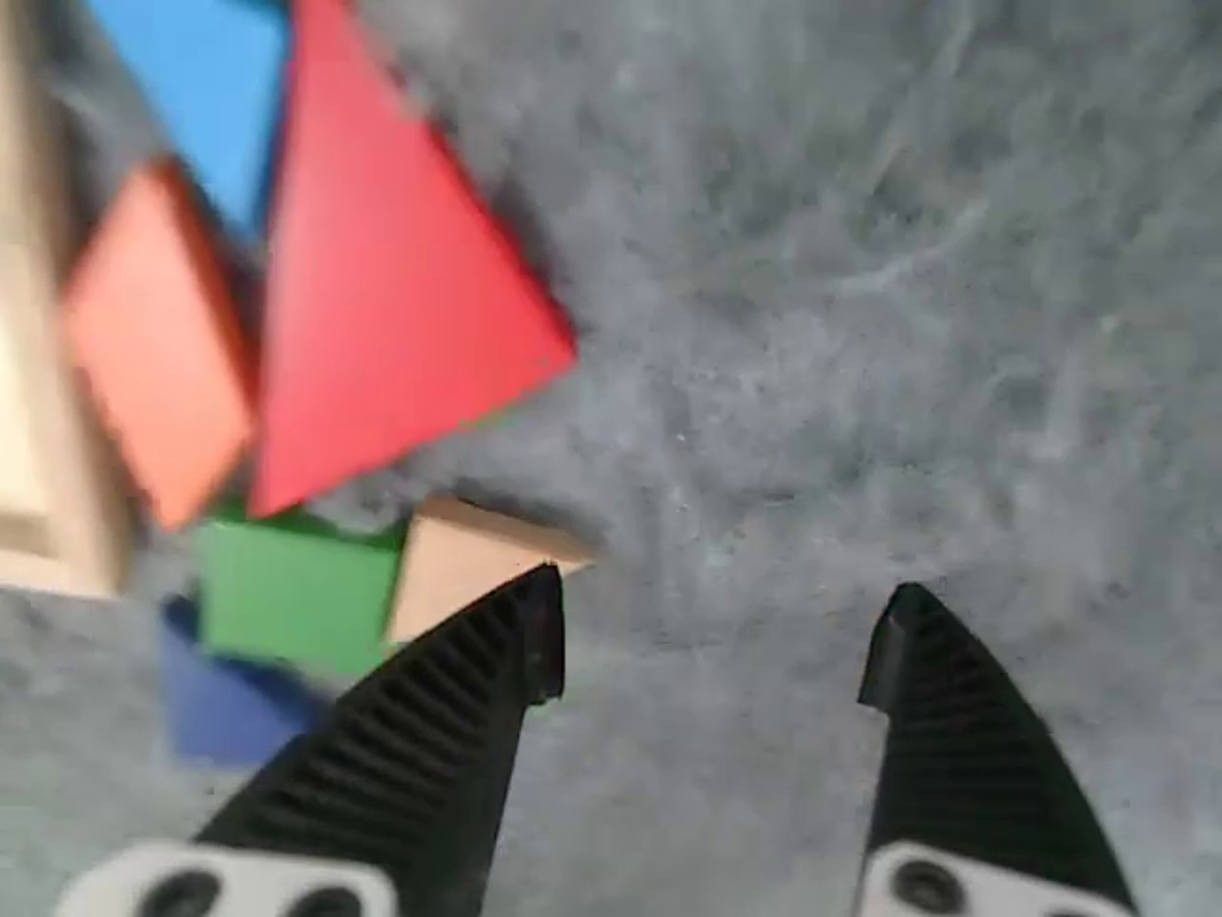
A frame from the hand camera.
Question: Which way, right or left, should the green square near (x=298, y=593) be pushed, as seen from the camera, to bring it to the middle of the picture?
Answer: right

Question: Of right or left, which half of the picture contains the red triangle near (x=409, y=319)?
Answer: left

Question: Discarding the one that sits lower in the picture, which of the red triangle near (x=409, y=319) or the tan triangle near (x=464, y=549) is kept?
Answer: the red triangle

